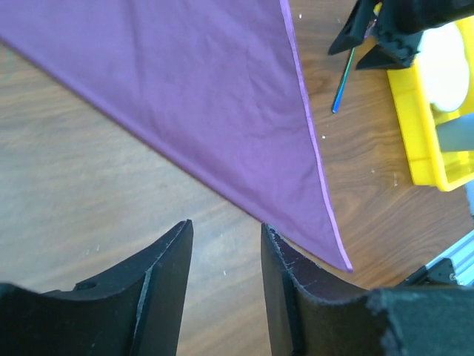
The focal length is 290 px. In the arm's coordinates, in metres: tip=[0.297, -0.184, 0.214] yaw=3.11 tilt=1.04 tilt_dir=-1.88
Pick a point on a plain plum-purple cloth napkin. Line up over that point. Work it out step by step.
Plain plum-purple cloth napkin: pixel (200, 77)
Spot straight below the gripper: (156, 222)
Error right in the image ≈ 0.045 m
Error up in the image ≈ 0.183 m
Image right, in the arm's axes = (cos(yaw), sin(yaw)) = (cos(3.11), sin(3.11)) = (-1.000, 0.032)
Image up, in the arm's axes = (-sin(yaw), cos(yaw)) = (-0.032, -1.000)
Move = error right × image right + error up × image up = 0.045 × (-1.000, 0.032) + 0.183 × (-0.032, -1.000) = (-0.051, -0.182) m
Goal = tip + move = (0.297, -0.184) + (-0.051, -0.182) = (0.246, -0.366) m
Length of the move = √((-0.051)² + (-0.182)²) = 0.189 m
Already lined up (within 0.02 m)? 0.189 ≥ 0.02, so no
